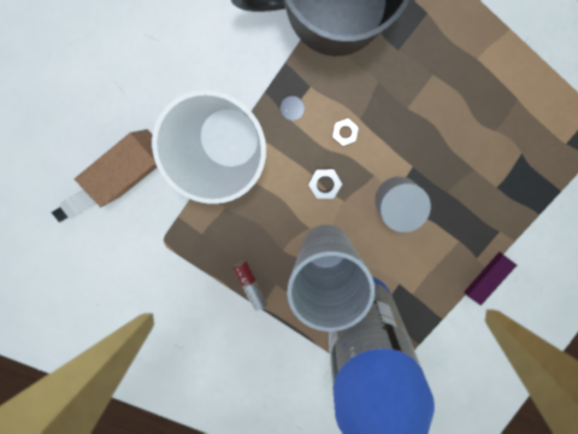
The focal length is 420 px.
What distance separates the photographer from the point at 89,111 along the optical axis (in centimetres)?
38.0

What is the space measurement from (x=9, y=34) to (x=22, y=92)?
1.81 inches

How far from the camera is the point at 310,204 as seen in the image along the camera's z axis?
39.2cm

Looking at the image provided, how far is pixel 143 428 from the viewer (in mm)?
1577

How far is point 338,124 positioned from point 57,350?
0.367 m

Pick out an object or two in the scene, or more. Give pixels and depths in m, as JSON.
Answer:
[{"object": "coin", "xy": [292, 107], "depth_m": 0.366}, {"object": "battery", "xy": [249, 285], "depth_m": 0.403}, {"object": "cylinder", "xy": [402, 204], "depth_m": 0.353}, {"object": "bottle", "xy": [378, 374], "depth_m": 0.265}, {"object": "nut", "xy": [331, 189], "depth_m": 0.377}, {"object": "cup", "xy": [330, 281], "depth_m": 0.380}]

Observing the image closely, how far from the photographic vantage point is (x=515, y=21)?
339 millimetres

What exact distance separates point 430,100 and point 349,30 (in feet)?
0.304

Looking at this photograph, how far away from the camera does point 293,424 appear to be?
1.526 ft

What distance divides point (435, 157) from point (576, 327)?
0.803 ft

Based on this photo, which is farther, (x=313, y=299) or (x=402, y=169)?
(x=402, y=169)

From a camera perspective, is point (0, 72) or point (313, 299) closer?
point (313, 299)

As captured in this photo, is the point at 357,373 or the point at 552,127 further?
the point at 552,127

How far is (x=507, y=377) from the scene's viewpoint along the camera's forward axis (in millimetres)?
437

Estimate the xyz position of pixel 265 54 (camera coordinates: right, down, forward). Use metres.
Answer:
(-0.019, -0.139, 0.358)

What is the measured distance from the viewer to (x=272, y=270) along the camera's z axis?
0.412 meters

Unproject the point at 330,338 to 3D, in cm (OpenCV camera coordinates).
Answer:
(3.6, 10.2, 35.0)

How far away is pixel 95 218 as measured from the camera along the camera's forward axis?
1.337 ft
